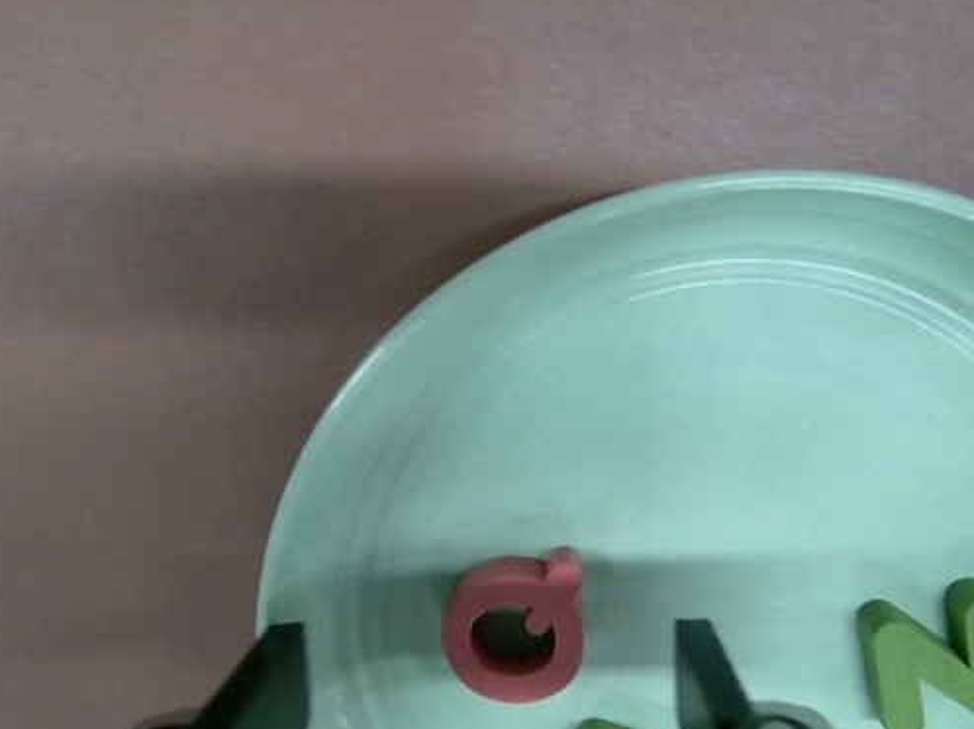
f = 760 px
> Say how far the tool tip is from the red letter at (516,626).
0.3 in
